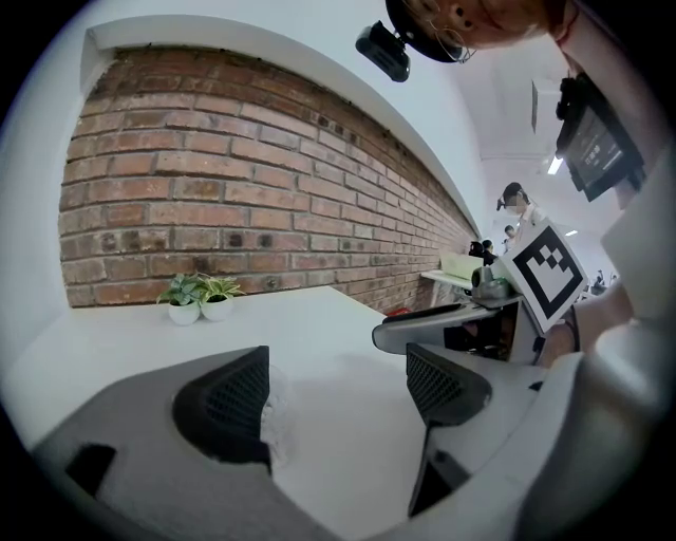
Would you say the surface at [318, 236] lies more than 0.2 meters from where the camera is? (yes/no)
Yes
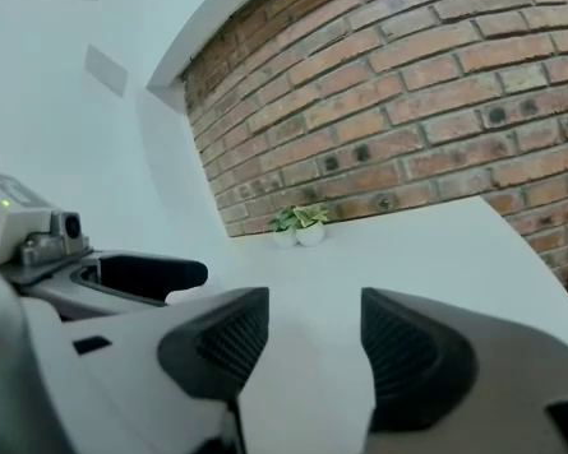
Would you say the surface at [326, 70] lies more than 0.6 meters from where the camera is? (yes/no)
No
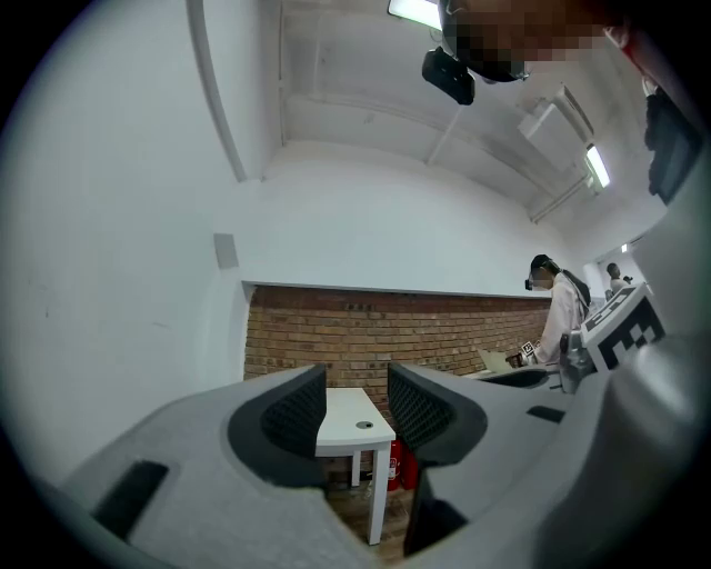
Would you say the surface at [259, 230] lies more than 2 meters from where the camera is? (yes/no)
No
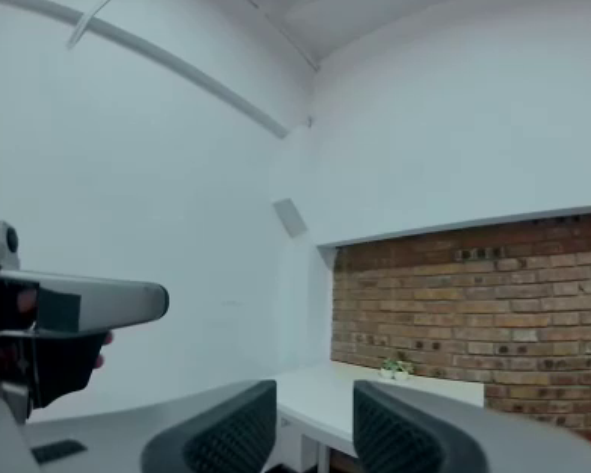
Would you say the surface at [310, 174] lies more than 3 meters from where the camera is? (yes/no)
No
